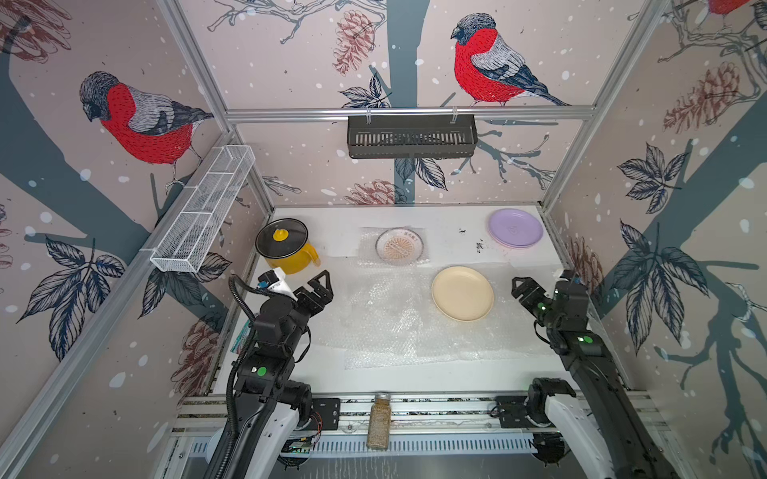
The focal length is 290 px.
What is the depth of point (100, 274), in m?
0.570
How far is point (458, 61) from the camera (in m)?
0.861
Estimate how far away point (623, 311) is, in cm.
84.2
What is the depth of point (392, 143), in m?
1.068
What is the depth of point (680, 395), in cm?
67.4
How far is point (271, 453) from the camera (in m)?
0.554
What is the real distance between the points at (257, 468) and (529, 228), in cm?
108.5
